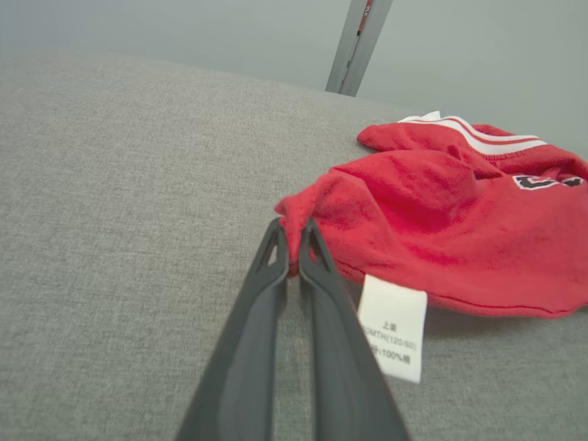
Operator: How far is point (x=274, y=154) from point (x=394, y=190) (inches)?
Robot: 4.1
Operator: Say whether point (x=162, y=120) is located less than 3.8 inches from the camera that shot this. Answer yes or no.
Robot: no
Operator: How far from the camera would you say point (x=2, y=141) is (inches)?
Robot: 7.3
